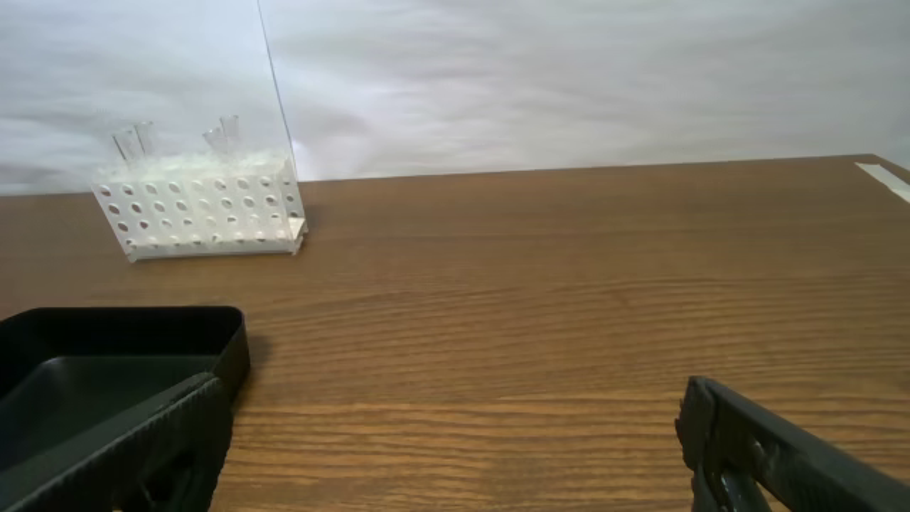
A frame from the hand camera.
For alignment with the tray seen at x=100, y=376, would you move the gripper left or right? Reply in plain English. To bring the tool in line with the tray seen at x=100, y=376, nudge it left.
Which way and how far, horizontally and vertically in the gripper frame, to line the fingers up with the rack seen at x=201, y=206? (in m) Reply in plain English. To line the gripper up with the rack seen at x=201, y=206 in its own frame, it should move 0.249 m to the left and 0.092 m down.
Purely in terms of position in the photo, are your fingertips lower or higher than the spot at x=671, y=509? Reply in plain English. The fingertips are higher in the photo.
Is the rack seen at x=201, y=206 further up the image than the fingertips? Yes.
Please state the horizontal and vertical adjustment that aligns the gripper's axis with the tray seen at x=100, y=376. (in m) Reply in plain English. The sideways and vertical offset from the gripper's axis to the tray seen at x=100, y=376 is 0.263 m to the left and 0.162 m down.
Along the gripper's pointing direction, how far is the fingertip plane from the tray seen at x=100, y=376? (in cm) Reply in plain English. Moving straight along its axis, the tool tip reaches the level of the tray seen at x=100, y=376 after 18.1 cm.
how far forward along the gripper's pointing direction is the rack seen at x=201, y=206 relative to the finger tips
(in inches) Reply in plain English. Measured along the approach axis, the fingertips are short of the rack seen at x=201, y=206 by 13.4 in.
